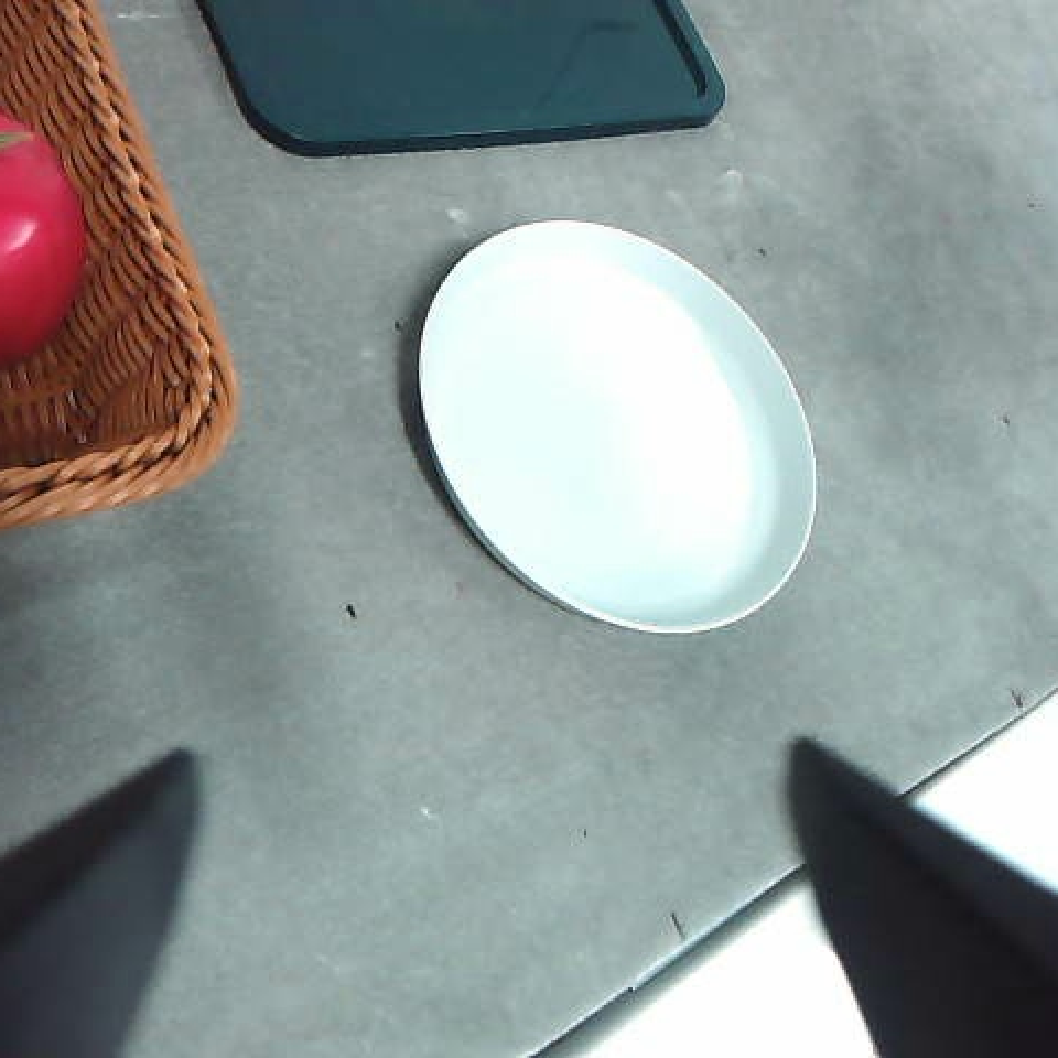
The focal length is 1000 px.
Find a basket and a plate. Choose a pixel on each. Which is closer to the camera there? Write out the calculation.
Basket: pixel (120, 408), depth ≈ 30.9 cm
Plate: pixel (616, 417), depth ≈ 42.6 cm
Compare the depths: 30.9 < 42.6
Closer to the camera: basket
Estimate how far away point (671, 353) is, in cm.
45.3
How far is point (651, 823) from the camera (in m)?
0.37
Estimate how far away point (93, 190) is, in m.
0.31
